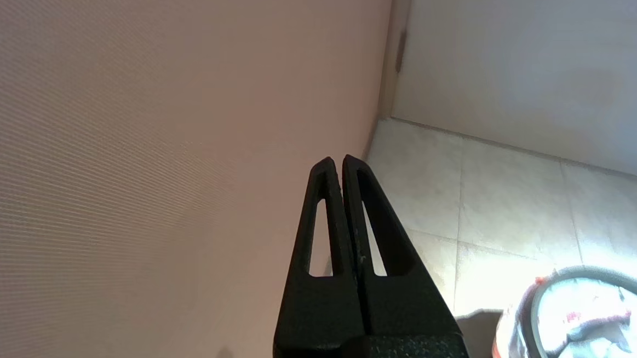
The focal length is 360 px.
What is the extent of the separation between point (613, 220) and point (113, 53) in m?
1.268

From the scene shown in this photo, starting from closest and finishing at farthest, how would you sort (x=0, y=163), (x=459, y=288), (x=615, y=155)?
(x=0, y=163), (x=459, y=288), (x=615, y=155)

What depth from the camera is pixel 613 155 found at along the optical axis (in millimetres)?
1106

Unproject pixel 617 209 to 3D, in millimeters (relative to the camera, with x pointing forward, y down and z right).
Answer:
(1037, 89, 859)

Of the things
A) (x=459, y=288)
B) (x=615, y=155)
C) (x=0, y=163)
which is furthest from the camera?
(x=615, y=155)

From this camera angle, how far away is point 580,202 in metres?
1.060

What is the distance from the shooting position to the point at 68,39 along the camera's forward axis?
0.138m

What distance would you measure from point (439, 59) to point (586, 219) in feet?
2.051

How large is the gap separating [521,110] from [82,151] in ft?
4.021

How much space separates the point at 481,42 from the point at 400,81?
26.7cm

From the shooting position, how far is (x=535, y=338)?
20.36 inches

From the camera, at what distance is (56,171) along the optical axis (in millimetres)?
145

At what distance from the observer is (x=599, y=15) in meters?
0.882

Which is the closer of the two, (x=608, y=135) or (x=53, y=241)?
(x=53, y=241)

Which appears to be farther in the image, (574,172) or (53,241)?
(574,172)

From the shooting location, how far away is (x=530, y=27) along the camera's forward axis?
3.126 ft

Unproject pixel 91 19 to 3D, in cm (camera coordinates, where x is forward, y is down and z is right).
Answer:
(14.5, -6.7, -9.5)

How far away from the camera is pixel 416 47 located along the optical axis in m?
1.103

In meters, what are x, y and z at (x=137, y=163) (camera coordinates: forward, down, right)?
(0.187, -0.008, -0.097)

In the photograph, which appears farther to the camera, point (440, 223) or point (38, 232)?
point (440, 223)

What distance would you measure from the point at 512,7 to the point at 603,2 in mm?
190

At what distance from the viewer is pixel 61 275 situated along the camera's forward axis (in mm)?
156

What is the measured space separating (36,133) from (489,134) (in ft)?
4.224
